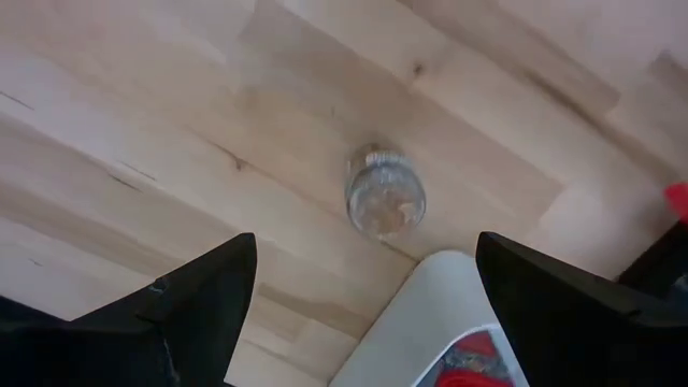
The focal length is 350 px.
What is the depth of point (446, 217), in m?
0.234
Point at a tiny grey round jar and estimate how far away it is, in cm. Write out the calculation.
Position in the image: (386, 194)
Opposite edges: (347, 211), (414, 173)
Apparent size = sqrt((414 - 347)^2 + (211 - 173)^2) = 77 px
Actual size: about 3.9 cm
Depth = focal length * actual size / apparent size = 350 * 3.9 / 77 = 17.7 cm
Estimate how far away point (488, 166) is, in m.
0.219
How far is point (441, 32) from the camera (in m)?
0.189
